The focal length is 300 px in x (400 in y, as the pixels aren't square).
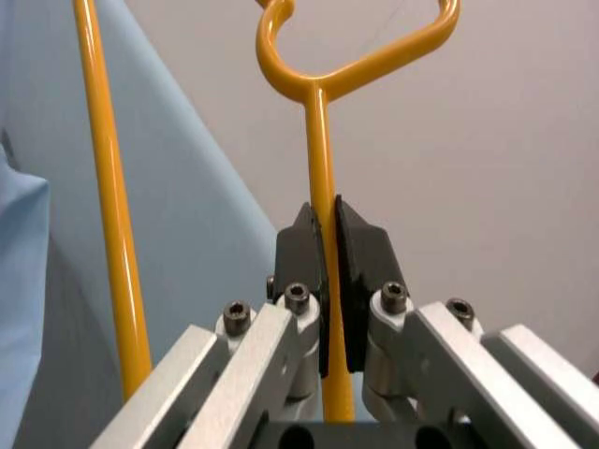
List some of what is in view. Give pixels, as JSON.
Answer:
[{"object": "orange hanger", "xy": [320, 140]}]

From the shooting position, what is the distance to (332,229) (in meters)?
0.132

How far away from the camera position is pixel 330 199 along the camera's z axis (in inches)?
5.23

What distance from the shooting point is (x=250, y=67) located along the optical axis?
79.1 cm
